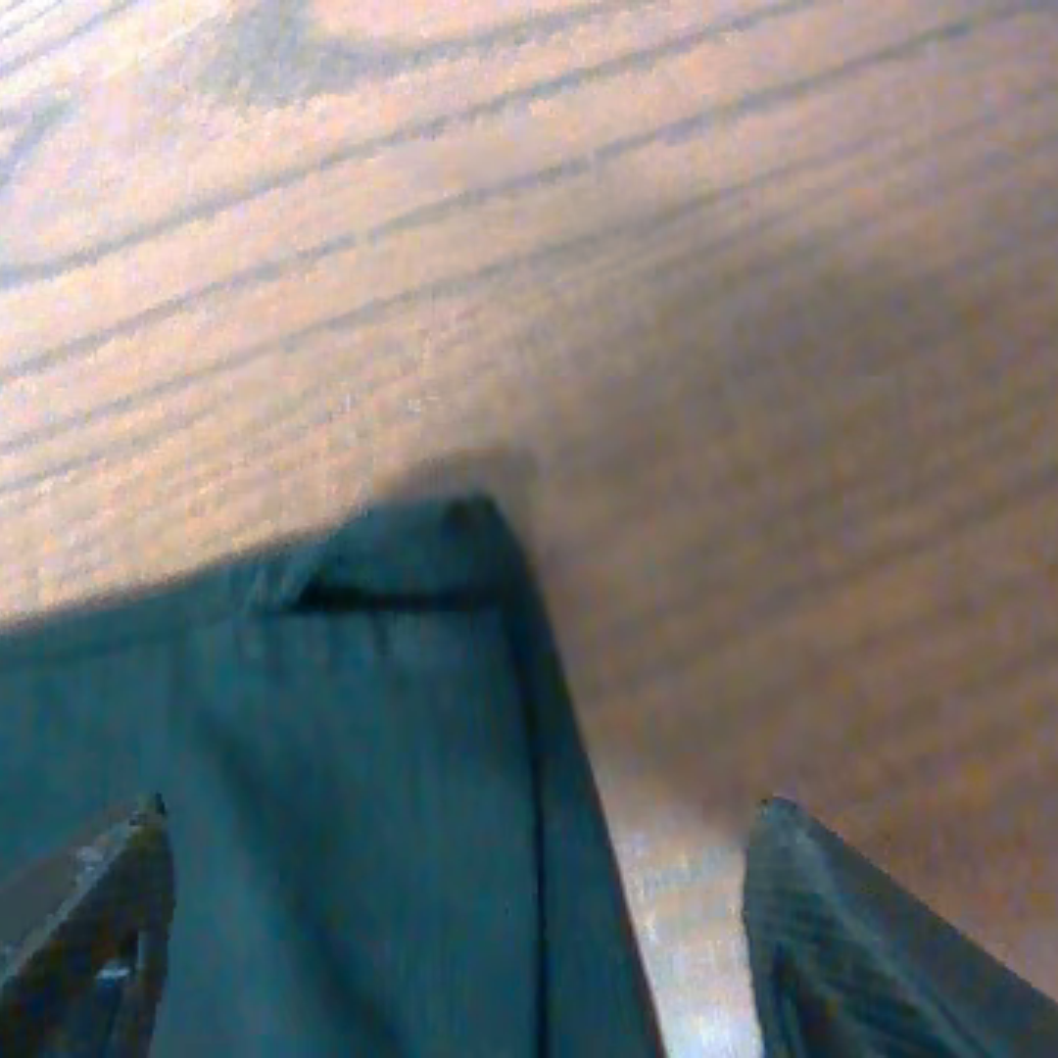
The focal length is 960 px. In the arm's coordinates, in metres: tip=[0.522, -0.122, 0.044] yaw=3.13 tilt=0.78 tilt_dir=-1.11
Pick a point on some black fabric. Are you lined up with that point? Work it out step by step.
Black fabric: at (321, 695)
Going straight down, the gripper lands at: (603, 841)
Offset right in the image ~ -0.049 m
Offset up in the image ~ 0.022 m
Image right, in the arm's axes = (cos(yaw), sin(yaw)) = (cos(3.13), sin(3.13)) = (-1.000, 0.012)
Image up, in the arm's axes = (-sin(yaw), cos(yaw)) = (-0.012, -1.000)
Move = offset right * image right + offset up * image up = -0.049 * (-1.000, 0.012) + 0.022 * (-0.012, -1.000) = (0.049, -0.023) m
Target = tip + move = (0.522, -0.122) + (0.049, -0.023) = (0.571, -0.145) m
Length of the move = sqrt(0.049**2 + (-0.023)**2) = 0.054 m
Lined up (within 0.02 m)? 0.054 >= 0.02, so no
